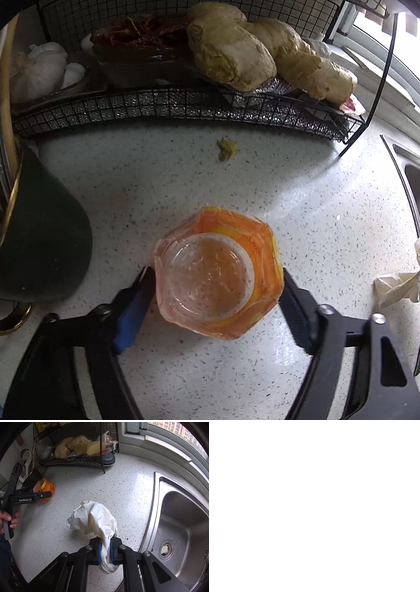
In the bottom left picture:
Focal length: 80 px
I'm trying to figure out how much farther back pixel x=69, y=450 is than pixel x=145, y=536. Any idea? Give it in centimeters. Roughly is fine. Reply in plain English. Close to 3 centimeters.
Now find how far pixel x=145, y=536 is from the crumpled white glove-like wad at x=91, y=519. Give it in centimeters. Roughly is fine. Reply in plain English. About 13 centimeters.
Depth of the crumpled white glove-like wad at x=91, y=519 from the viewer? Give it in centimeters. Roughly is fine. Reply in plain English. 11 centimeters or so.
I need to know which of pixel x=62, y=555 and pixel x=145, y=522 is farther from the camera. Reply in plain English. That would be pixel x=145, y=522.
